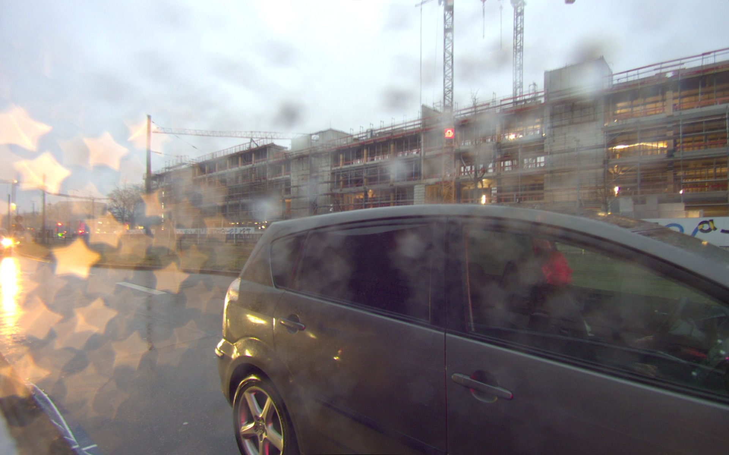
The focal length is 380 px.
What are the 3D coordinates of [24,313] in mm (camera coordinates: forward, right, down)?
(6951, -6137, 1552)

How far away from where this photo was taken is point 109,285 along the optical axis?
34.2 feet

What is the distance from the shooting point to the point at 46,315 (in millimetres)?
6802

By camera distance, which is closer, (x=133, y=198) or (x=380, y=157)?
(x=133, y=198)

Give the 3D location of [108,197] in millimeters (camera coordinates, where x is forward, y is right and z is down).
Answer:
(29435, -19467, -2156)

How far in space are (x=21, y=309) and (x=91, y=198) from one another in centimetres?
3615

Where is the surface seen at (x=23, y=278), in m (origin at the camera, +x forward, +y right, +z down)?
(12.14, -10.74, 1.65)

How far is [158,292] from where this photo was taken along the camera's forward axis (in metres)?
9.08

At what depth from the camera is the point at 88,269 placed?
14976 mm

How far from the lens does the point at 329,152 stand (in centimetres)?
6524

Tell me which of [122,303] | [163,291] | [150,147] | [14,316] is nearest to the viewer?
[14,316]

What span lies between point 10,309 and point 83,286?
3176mm

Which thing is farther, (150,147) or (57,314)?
(150,147)

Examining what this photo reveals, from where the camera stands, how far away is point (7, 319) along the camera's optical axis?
6.43m

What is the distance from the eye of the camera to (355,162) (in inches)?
2444

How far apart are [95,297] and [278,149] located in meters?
74.1

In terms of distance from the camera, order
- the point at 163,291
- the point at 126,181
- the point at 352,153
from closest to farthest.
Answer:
the point at 163,291 < the point at 126,181 < the point at 352,153

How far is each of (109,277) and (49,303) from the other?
4.88 metres

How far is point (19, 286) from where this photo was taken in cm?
1037

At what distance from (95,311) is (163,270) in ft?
23.0

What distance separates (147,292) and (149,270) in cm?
572

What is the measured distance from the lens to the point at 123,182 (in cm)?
3030
